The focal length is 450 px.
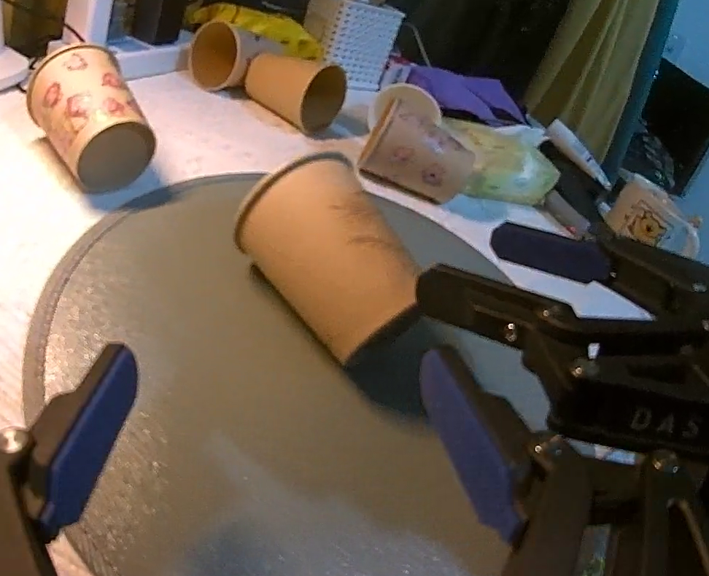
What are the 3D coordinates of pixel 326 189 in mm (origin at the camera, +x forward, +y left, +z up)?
(198, 12, 44)

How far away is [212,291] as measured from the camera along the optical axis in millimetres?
214

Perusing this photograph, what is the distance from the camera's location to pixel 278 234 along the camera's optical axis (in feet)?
0.645

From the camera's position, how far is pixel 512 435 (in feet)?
0.283

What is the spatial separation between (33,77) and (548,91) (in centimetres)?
115.4

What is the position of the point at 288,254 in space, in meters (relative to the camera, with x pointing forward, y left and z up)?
(0.196, 0.029, 0.015)

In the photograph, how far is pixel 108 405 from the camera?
0.089m

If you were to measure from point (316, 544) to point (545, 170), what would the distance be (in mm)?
421

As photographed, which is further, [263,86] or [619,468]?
[263,86]

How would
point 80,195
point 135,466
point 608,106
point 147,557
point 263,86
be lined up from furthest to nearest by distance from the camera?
point 608,106, point 263,86, point 80,195, point 135,466, point 147,557

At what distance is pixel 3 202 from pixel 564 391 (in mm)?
271

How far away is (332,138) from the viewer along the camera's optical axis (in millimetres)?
405

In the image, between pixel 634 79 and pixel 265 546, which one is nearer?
pixel 265 546

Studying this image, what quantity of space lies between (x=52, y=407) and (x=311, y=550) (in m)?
0.108

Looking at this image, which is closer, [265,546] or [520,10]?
[265,546]

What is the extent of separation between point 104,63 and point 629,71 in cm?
124.5

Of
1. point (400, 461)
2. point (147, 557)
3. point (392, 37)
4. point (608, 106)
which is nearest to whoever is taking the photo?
point (147, 557)

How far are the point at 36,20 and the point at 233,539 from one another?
45.1 centimetres

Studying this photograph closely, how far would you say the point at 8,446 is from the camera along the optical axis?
0.062 metres

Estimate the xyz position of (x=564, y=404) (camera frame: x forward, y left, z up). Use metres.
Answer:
(0.098, -0.052, -0.029)

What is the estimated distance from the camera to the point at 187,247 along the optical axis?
22.8cm

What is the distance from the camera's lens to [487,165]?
399 mm

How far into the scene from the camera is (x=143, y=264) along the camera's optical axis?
0.206 metres
